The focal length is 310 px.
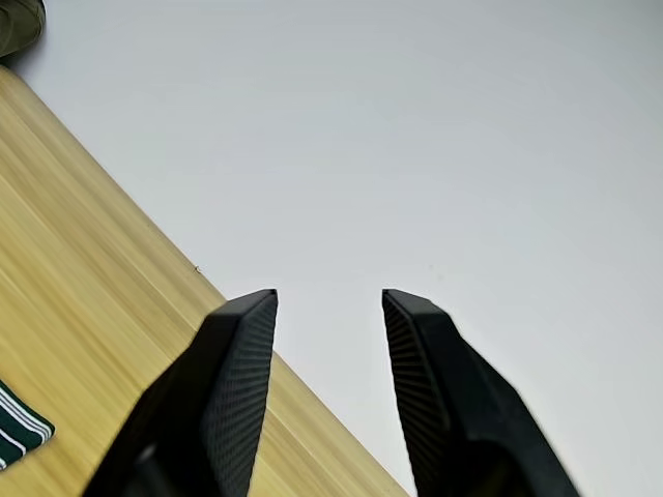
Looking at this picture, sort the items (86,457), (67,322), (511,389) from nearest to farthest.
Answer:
1. (511,389)
2. (86,457)
3. (67,322)

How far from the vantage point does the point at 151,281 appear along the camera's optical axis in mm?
541

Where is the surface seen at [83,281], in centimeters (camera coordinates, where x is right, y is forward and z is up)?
(-32.4, 41.0, -1.4)

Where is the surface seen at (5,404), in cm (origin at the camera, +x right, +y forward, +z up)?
(-25.2, 23.6, -10.4)

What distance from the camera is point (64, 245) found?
1.422 ft

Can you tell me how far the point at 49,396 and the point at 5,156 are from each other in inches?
16.92

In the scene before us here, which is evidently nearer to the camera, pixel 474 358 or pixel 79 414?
pixel 474 358

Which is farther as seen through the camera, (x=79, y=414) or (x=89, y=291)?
(x=89, y=291)

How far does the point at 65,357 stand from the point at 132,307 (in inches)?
5.64

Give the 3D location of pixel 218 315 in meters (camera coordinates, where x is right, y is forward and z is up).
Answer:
(-0.027, 0.073, -0.011)

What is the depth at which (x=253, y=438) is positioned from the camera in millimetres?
76

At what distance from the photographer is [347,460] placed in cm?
60.8

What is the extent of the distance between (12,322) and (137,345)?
0.129m

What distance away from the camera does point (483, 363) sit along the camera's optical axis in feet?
0.201

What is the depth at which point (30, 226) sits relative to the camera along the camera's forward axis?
407 millimetres

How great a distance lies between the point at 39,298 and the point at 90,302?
0.057m

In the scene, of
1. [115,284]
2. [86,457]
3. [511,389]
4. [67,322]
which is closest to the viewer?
[511,389]

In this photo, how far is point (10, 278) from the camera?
0.326 m

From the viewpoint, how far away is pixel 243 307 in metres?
0.078

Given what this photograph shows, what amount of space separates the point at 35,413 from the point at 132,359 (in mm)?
125

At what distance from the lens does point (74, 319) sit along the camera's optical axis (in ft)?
1.155

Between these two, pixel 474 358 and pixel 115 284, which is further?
pixel 115 284

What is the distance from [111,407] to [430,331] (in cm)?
36.1
